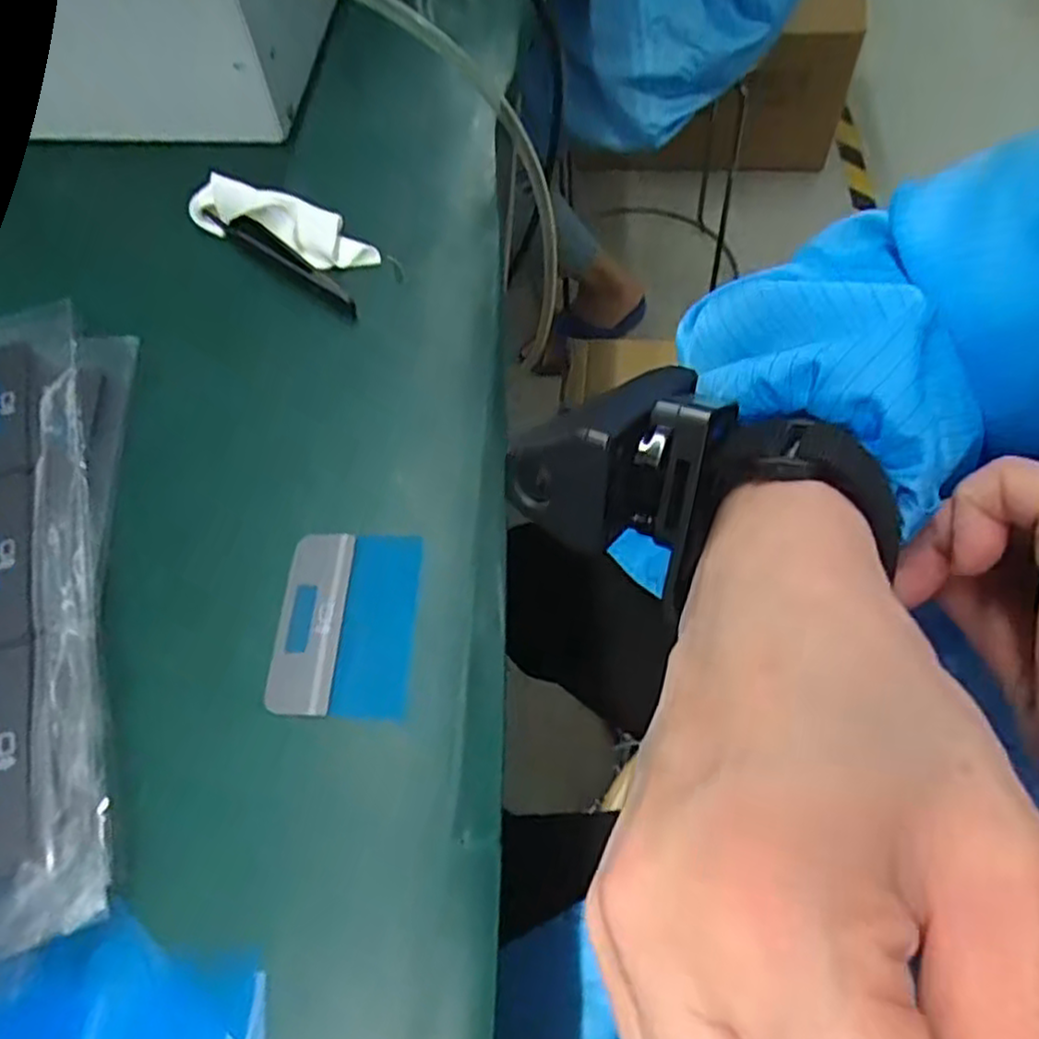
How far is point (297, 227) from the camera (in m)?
0.364
